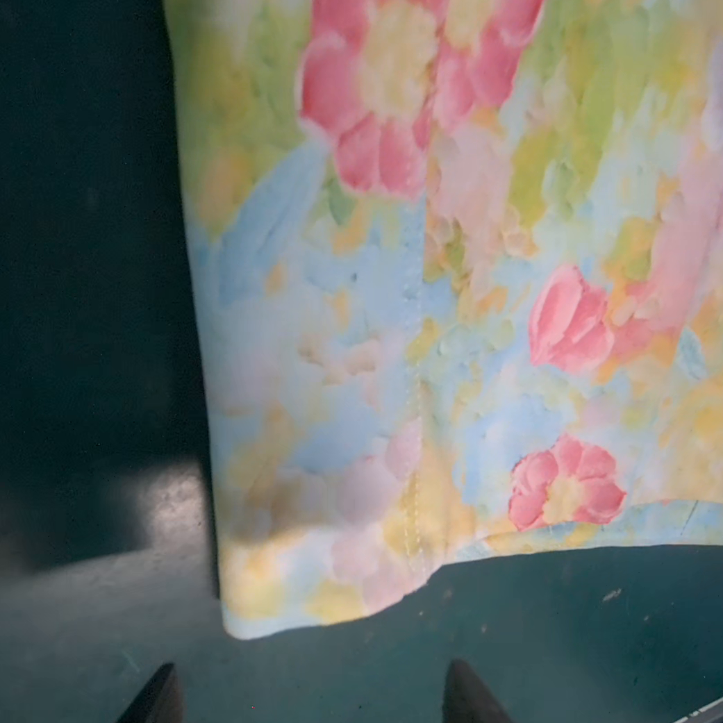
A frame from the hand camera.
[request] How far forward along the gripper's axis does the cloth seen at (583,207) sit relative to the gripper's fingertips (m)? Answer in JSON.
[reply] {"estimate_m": 0.067}
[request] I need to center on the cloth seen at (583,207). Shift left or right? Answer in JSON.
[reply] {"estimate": "right"}
